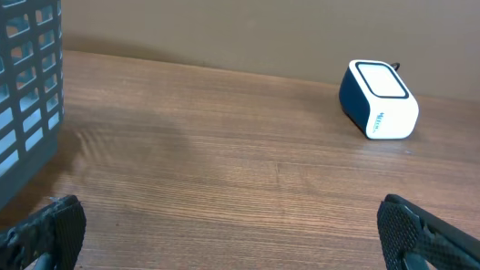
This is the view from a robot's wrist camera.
Prompt: Along the line the hand is pointing, how far ahead of the fingertips does the basket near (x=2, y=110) lie? Give it in m.
Response: 0.134 meters

Prompt: The gripper must shift which way to line up with the basket, left or right?
Response: Left

